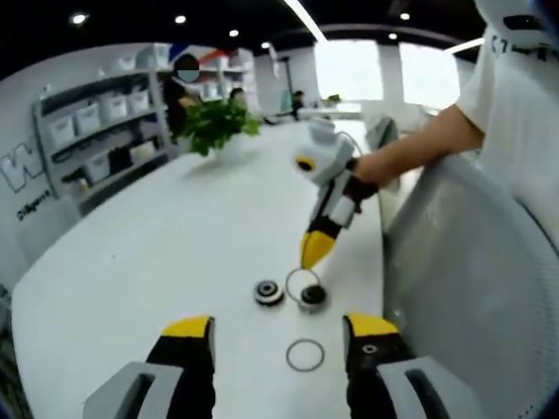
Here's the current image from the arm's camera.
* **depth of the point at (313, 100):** 181.5 inches.
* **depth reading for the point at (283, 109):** 80.2 inches.
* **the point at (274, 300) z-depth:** 10.4 inches.
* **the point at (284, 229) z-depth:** 17.0 inches.
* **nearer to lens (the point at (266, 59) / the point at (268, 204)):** The point at (268, 204).
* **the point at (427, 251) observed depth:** 9.9 inches.
